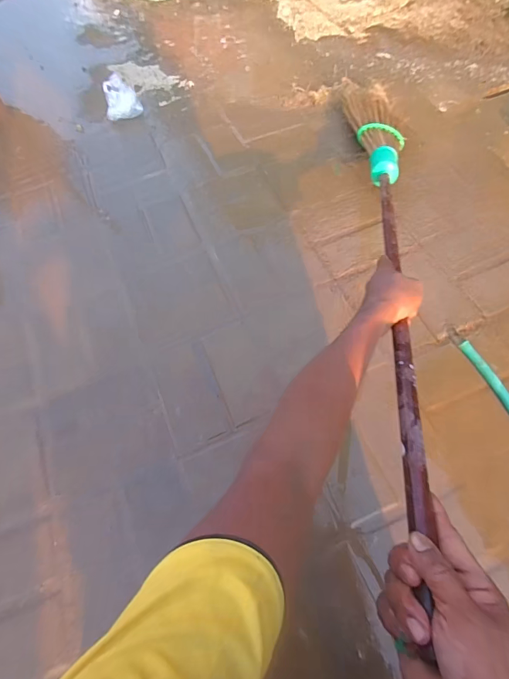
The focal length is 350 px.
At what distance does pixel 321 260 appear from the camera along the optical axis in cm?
76.8

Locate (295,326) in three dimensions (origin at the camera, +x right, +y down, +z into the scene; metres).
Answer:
(0.082, -0.025, 0.706)

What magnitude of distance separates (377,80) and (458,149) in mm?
298

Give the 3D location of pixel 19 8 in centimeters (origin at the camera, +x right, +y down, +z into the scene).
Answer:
(-87.7, -123.7, 131.0)

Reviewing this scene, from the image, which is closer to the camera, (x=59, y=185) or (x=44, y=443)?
(x=44, y=443)

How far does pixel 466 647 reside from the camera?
22.1 centimetres

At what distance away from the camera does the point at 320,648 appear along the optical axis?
0.467 m

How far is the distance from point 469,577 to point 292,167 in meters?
0.888

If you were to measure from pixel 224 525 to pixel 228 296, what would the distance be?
1.790 ft

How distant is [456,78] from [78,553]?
144.1 centimetres

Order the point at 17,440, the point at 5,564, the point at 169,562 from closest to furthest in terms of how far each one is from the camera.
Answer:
the point at 169,562 → the point at 5,564 → the point at 17,440

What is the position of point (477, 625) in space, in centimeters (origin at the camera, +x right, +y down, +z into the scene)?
(14.5, 18.7, 22.9)

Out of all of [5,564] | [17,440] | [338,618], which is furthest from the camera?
[17,440]

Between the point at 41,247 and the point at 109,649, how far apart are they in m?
0.865

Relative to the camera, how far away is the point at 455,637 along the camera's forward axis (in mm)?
226

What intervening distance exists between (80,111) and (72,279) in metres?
0.608

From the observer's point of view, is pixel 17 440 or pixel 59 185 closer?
pixel 17 440

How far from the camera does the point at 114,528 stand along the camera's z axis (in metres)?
0.566

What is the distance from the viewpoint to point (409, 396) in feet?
1.253

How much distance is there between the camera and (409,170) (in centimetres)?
83.5

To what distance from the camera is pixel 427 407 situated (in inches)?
24.27

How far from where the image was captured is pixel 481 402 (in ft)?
1.931

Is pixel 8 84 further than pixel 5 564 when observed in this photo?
Yes
